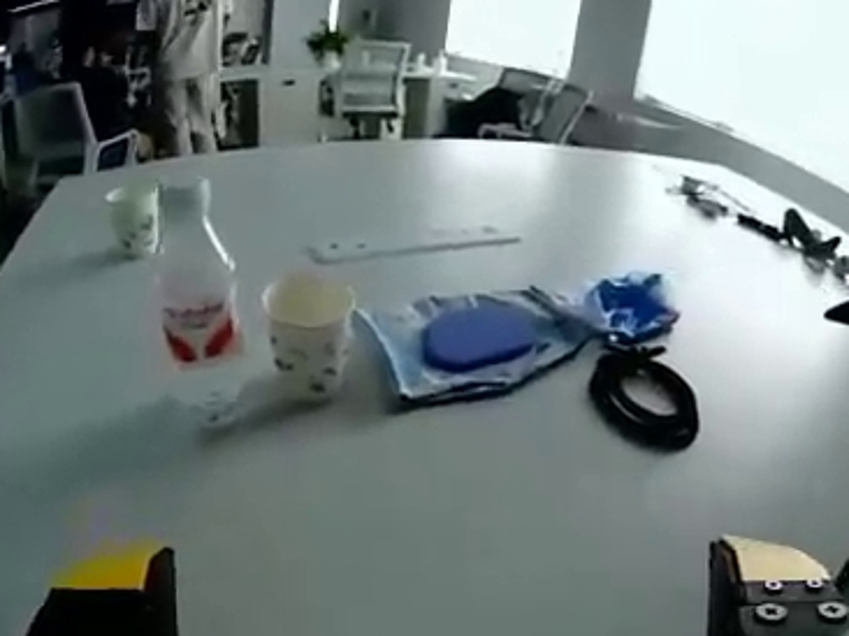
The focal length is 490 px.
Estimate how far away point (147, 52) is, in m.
1.933
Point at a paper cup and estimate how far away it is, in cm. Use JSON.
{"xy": [323, 340], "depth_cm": 32.8}
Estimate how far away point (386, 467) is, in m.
0.327
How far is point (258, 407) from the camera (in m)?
0.358
